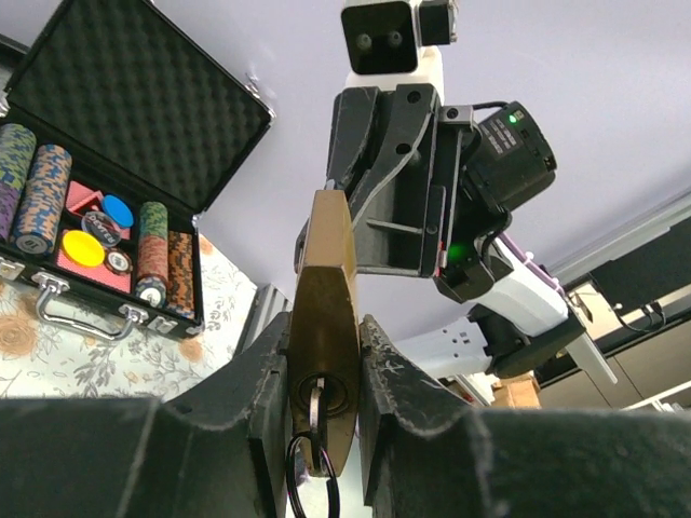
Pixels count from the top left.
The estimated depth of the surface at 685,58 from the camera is 66.8 centimeters.
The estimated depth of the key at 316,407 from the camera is 10.9 centimeters.
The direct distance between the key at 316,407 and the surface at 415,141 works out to 15.9 centimeters.
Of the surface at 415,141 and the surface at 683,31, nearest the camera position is the surface at 415,141.
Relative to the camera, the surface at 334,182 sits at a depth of 22.0 centimeters.
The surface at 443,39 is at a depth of 26.4 centimeters.
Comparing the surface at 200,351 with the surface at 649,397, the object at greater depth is the surface at 649,397.
